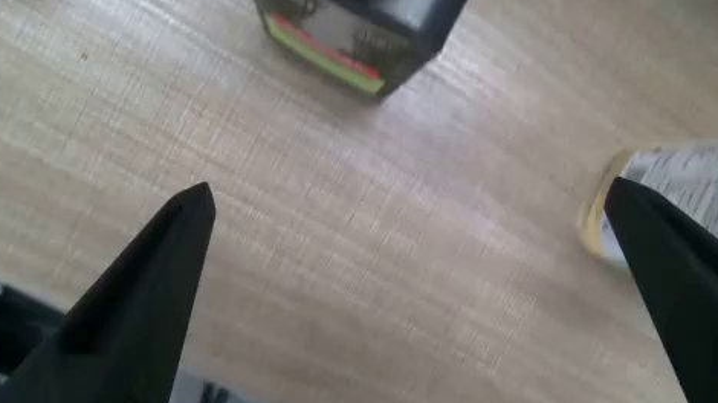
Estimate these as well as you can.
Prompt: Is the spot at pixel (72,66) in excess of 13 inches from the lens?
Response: Nope.

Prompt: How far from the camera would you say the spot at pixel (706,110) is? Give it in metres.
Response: 0.235 metres.

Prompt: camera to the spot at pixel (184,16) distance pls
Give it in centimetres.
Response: 19.5 centimetres.

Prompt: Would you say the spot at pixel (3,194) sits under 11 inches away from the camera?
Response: Yep.

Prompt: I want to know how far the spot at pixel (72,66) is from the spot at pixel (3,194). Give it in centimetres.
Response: 5.5 centimetres.

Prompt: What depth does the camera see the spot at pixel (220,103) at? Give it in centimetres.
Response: 19.9 centimetres.

